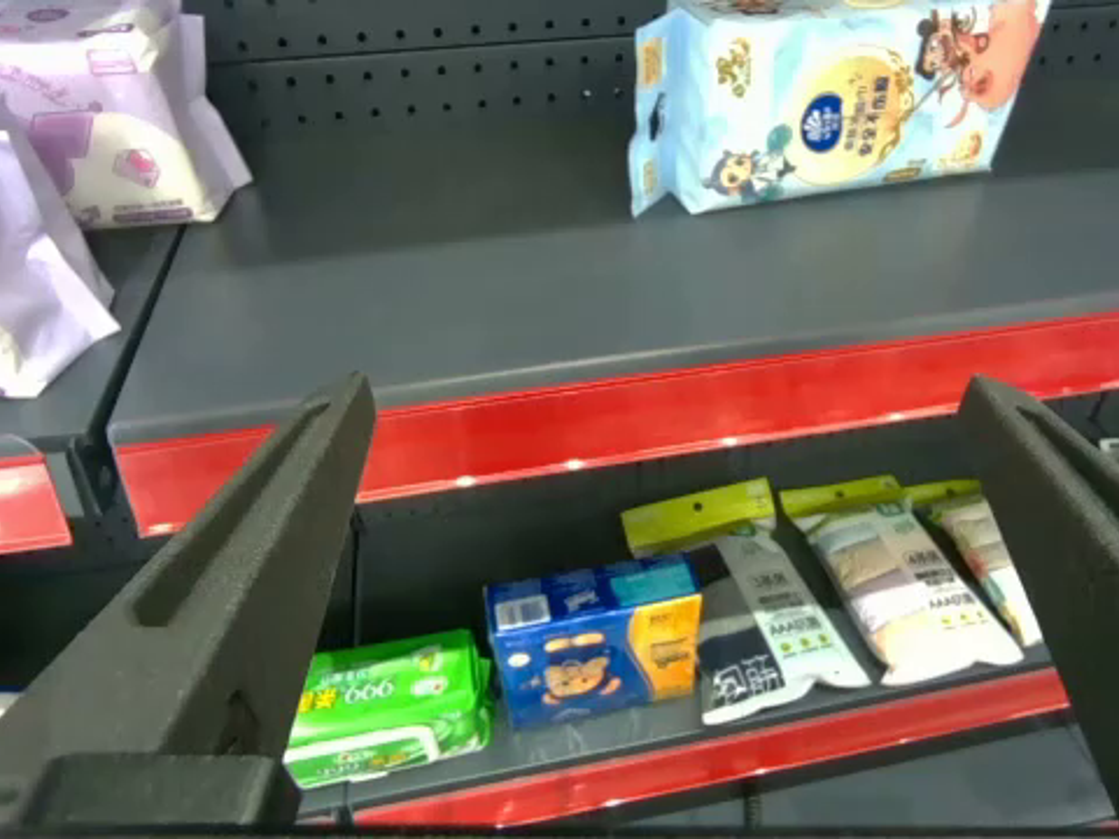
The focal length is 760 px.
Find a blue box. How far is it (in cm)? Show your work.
Pixel: (593, 632)
Opposite edges: (496, 659), (698, 623)
Span in pixels = sqrt((698 - 496)^2 + (659 - 623)^2) = 205 px
Actual span ≈ 15.7 cm
Depth = focal length * actual span / span in pixels = 760 * 15.7 / 205 = 58.2 cm
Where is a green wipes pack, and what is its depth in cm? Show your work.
Pixel: (395, 700)
Opposite edges: (375, 646), (396, 768)
Span in pixels = sqrt((396 - 375)^2 + (768 - 646)^2) = 124 px
Actual span ≈ 9.6 cm
Depth = focal length * actual span / span in pixels = 760 * 9.6 / 124 = 58.8 cm
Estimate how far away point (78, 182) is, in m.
0.421
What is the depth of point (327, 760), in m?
0.577
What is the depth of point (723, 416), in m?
0.356
